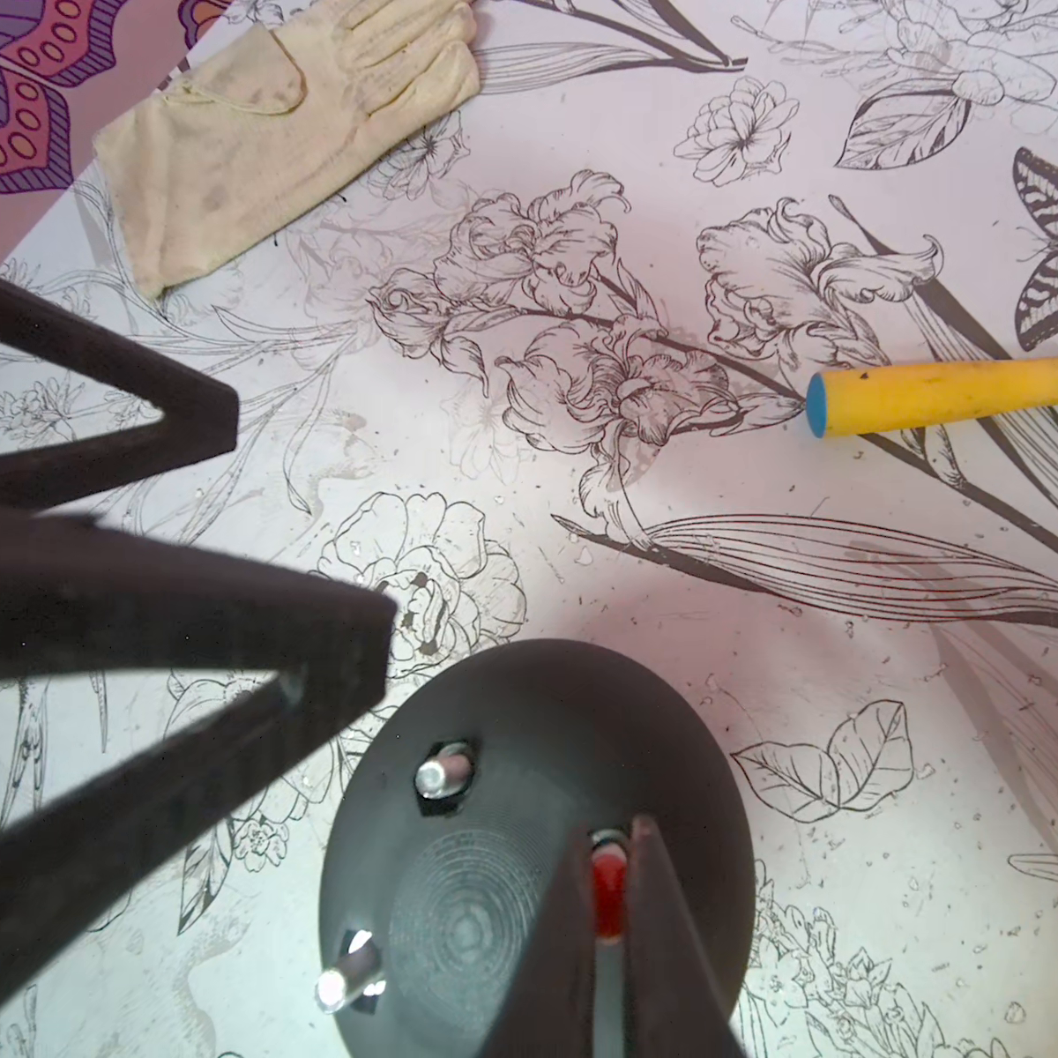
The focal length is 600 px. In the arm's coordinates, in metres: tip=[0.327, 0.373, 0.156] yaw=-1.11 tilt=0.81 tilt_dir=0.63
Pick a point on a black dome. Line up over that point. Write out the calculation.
Black dome: at (473, 925)
Going straight down, the gripper lands at: (673, 790)
Gap right in the picture ≈ -0.031 m
Gap up in the picture ≈ -0.016 m
Picture right, in the arm's axes = (cos(yaw), sin(yaw)) = (cos(-1.11), sin(-1.11)) = (0.445, -0.896)
Picture up, in the arm's axes = (-sin(yaw), cos(yaw)) = (0.896, 0.445)
Move = gap right × picture right + gap up × picture up = -0.031 × (0.445, -0.896) + (-0.016) × (0.896, 0.445) = (-0.028, 0.021) m
New position = tip + move = (0.327, 0.373) + (-0.028, 0.021) = (0.299, 0.394) m
Distance to move = √((-0.028)² + 0.021²) = 0.035 m
Lined up to begin with (within 0.02 m)? 0.035 ≥ 0.02, so no
